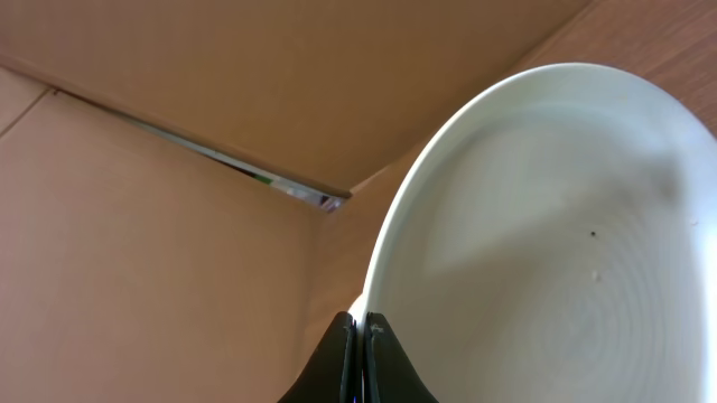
What's the 3D distance the point at (249, 193) to the point at (354, 212) (m)? Number only.

0.274

Report the depth value at the point at (56, 39). Report lengths in m. Number only.

0.609

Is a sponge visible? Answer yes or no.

no

